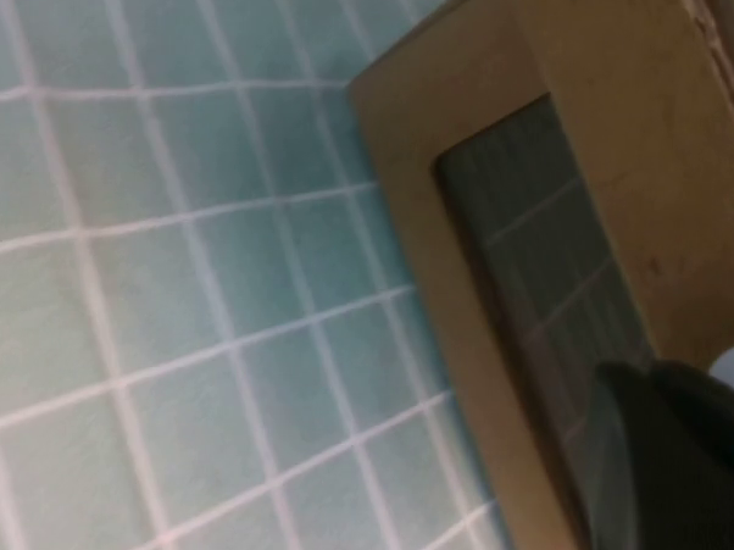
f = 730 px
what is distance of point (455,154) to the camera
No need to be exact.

Approximately 29cm.

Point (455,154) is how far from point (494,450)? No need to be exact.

Approximately 12cm.

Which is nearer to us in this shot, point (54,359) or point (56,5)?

Point (54,359).

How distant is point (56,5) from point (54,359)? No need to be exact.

Approximately 13cm.

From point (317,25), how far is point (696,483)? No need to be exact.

Approximately 31cm.

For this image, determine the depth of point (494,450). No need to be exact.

Approximately 31cm.

